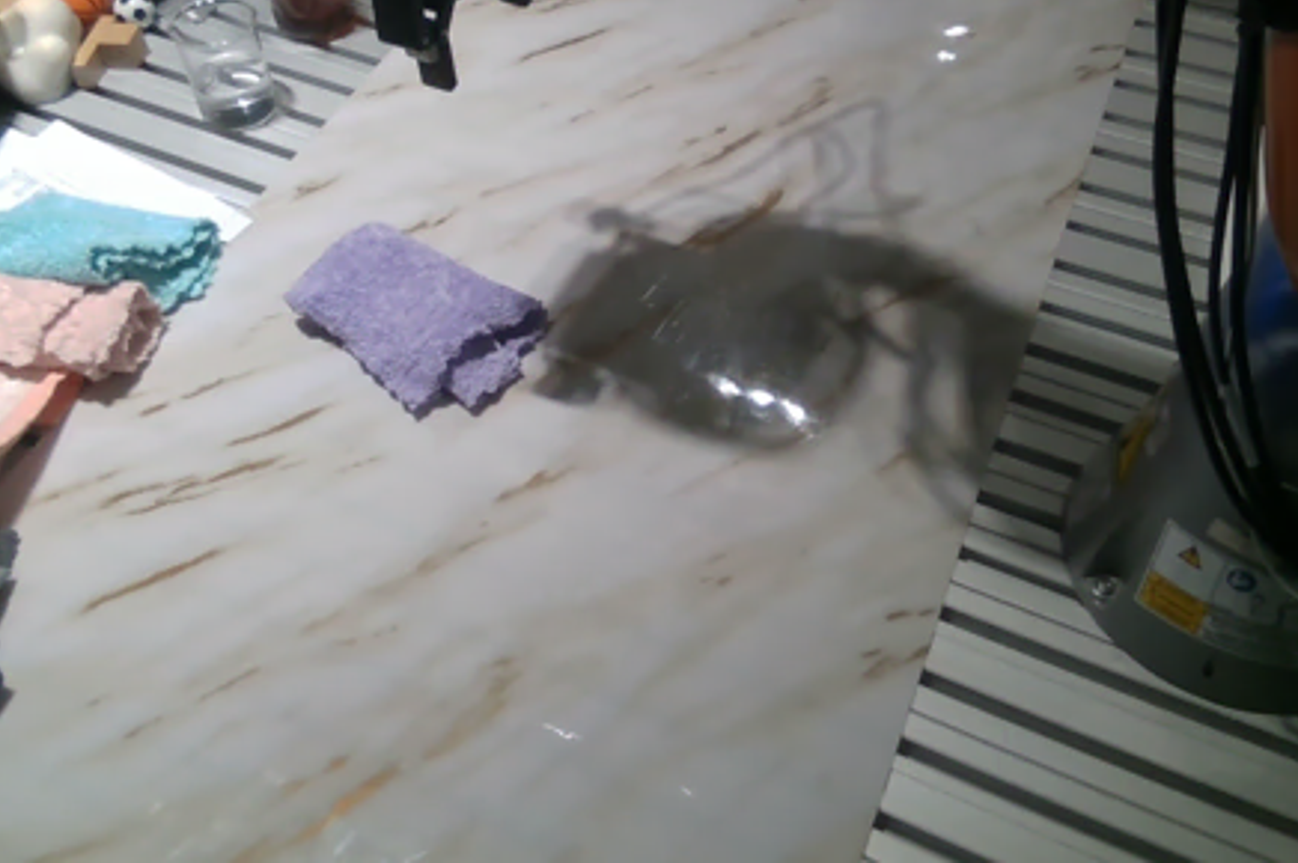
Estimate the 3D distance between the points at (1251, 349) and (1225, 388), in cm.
2.3
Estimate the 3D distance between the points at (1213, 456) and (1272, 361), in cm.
5.6
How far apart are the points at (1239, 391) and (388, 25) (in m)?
0.49
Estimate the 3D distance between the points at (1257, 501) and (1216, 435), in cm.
3.8
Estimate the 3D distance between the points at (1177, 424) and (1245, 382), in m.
0.04
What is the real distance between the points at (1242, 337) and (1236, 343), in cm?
0.4
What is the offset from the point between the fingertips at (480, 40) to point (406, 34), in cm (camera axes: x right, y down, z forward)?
-3.1, 1.4, -8.1
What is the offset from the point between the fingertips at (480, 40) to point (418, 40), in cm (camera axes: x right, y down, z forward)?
-2.4, 1.8, -8.5
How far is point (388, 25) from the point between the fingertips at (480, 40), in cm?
9.1
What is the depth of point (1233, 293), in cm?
69.5
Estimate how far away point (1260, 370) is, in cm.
67.5
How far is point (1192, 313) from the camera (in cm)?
71.6
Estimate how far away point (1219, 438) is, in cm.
68.5
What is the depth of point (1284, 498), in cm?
67.0
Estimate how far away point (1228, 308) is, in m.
0.69
